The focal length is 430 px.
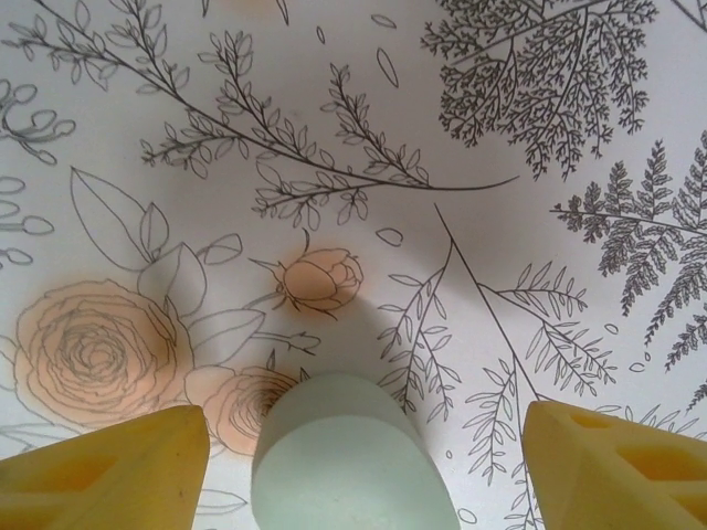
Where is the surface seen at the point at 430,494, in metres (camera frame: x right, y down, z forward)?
(0.016, 0.051, 0.096)

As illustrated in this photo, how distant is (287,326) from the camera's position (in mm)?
109

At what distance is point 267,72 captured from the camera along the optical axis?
0.095 meters

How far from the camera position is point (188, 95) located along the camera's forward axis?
9.3 centimetres

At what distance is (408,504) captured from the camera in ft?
0.314

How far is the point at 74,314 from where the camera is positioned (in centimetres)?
10.1

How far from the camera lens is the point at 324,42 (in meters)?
0.095

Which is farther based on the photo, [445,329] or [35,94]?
[445,329]

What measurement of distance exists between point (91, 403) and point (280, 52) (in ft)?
0.315

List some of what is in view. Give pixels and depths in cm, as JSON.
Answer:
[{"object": "mint case", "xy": [348, 453], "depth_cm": 9.1}]

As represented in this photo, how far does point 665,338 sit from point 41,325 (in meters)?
0.169

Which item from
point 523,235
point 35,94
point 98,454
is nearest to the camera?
point 98,454

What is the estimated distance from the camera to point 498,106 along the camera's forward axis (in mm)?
104

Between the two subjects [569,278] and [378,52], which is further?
[569,278]

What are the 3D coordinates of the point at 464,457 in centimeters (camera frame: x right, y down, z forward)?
(3.2, 5.7, 12.7)

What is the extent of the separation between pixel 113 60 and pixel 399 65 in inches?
2.43

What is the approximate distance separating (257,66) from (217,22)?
0.012 meters

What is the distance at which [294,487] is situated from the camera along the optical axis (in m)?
0.091
